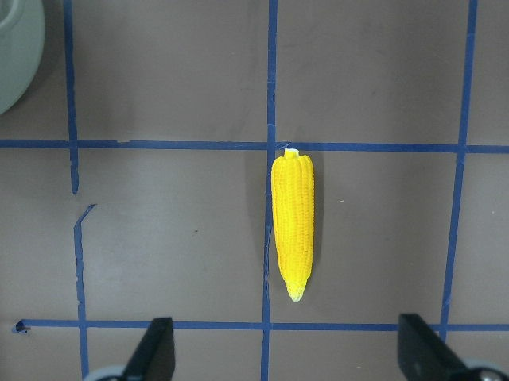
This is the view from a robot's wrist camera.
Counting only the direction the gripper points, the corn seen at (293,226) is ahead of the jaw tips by 27 cm.
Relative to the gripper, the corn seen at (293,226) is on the right.
